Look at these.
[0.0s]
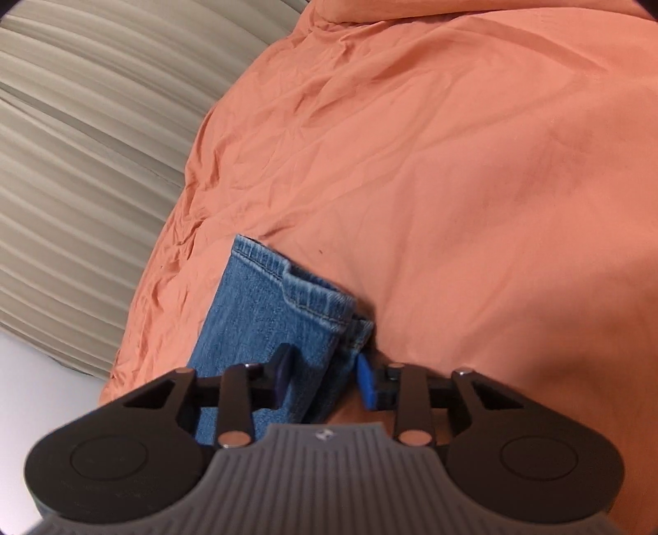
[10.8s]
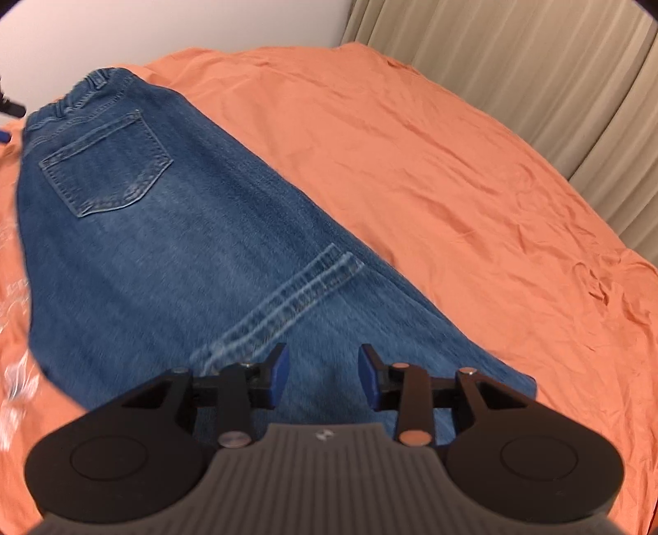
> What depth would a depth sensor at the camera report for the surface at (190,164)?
about 28.6 centimeters
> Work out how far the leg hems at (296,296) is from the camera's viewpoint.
about 24.9 centimeters
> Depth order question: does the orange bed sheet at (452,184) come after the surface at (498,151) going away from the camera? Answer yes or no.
no
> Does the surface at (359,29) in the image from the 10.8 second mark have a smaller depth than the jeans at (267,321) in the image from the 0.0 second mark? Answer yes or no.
no
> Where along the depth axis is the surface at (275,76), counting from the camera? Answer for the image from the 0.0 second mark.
about 49.2 centimeters
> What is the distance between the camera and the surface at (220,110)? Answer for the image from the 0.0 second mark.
about 63.1 centimeters
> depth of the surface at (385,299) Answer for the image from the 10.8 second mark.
about 26.6 centimeters
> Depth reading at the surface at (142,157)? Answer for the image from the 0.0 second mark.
about 124.9 centimeters
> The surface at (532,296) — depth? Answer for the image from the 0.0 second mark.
about 8.6 centimeters
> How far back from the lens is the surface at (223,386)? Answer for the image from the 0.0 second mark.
about 8.0 centimeters
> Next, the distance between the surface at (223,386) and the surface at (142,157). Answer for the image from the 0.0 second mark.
about 161.0 centimeters
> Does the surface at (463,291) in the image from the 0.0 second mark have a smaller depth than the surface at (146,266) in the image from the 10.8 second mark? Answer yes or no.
yes
